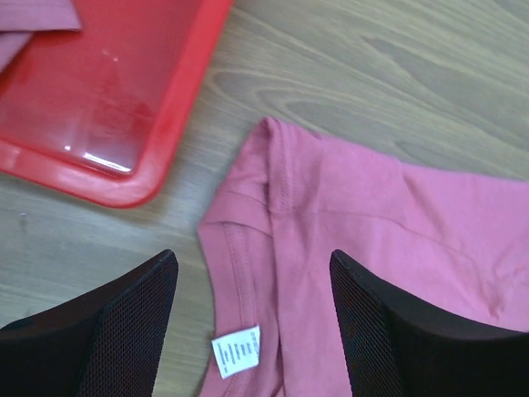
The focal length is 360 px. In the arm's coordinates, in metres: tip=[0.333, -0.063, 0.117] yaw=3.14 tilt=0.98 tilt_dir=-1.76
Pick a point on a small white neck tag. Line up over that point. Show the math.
Small white neck tag: pixel (237, 351)
Where the gripper would land: (218, 253)
Offset right in the image ≈ 0.013 m
Offset up in the image ≈ -0.066 m
Image right, in the arm's axes = (cos(yaw), sin(yaw)) = (cos(3.14), sin(3.14)) = (-1.000, 0.002)
Image up, in the arm's axes = (-sin(yaw), cos(yaw)) = (-0.002, -1.000)
Move = offset right × image right + offset up × image up = 0.013 × (-1.000, 0.002) + (-0.066) × (-0.002, -1.000) = (-0.013, 0.066) m
Goal = tip + move = (0.333, -0.063) + (-0.013, 0.066) = (0.320, 0.003) m
Length of the move = √((-0.013)² + 0.066²) = 0.067 m
Already lined up (within 0.02 m)? 0.067 ≥ 0.02, so no
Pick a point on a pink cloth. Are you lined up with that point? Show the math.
Pink cloth: pixel (461, 239)
Where the gripper would land: (218, 253)
Offset right in the image ≈ 0.199 m
Offset up in the image ≈ 0.009 m
Image right, in the arm's axes = (cos(yaw), sin(yaw)) = (cos(3.14), sin(3.14)) = (-1.000, 0.002)
Image up, in the arm's axes = (-sin(yaw), cos(yaw)) = (-0.002, -1.000)
Move = offset right × image right + offset up × image up = 0.199 × (-1.000, 0.002) + 0.009 × (-0.002, -1.000) = (-0.199, -0.009) m
Goal = tip + move = (0.333, -0.063) + (-0.199, -0.009) = (0.134, -0.072) m
Length of the move = √((-0.199)² + (-0.009)²) = 0.199 m
Lined up (within 0.02 m)? 0.199 ≥ 0.02, so no
